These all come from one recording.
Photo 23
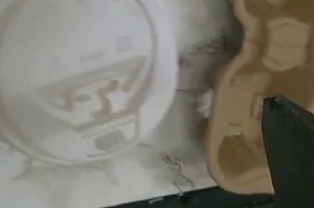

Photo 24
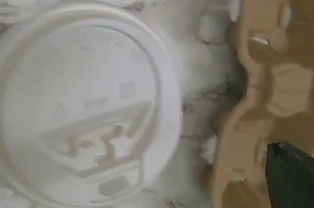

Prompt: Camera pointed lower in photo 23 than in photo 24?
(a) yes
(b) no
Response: (a)

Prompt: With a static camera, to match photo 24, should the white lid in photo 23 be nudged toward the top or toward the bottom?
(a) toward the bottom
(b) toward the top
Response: (a)

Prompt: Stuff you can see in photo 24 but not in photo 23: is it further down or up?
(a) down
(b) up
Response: (b)

